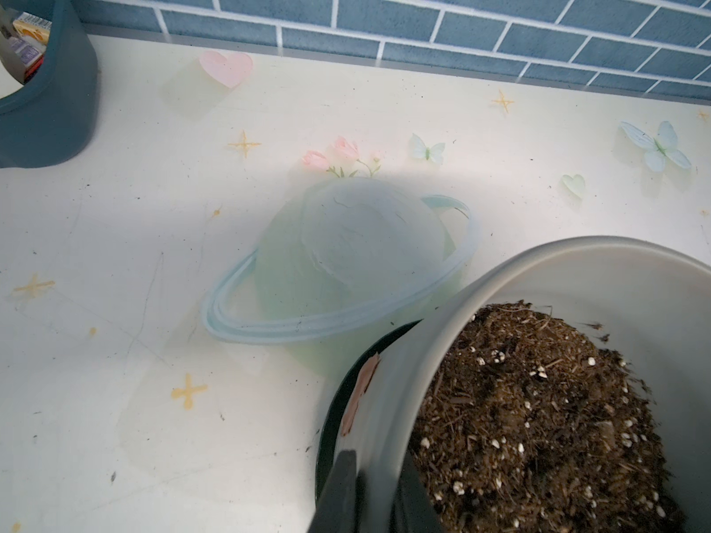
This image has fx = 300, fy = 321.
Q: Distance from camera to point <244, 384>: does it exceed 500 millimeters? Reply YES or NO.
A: NO
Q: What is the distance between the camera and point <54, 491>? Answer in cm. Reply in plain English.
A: The z-distance from the camera to point <54, 491> is 19.5 centimeters.
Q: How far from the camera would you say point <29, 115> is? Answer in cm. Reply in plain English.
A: The range from the camera to point <29, 115> is 23.0 centimeters.
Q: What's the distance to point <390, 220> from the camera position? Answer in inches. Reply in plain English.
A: The distance between the lens and point <390, 220> is 12.0 inches.
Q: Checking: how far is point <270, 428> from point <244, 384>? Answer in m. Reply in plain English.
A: Measured point to point, point <270, 428> and point <244, 384> are 0.037 meters apart.
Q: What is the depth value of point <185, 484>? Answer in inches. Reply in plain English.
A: From the viewpoint of this photo, point <185, 484> is 8.1 inches away.
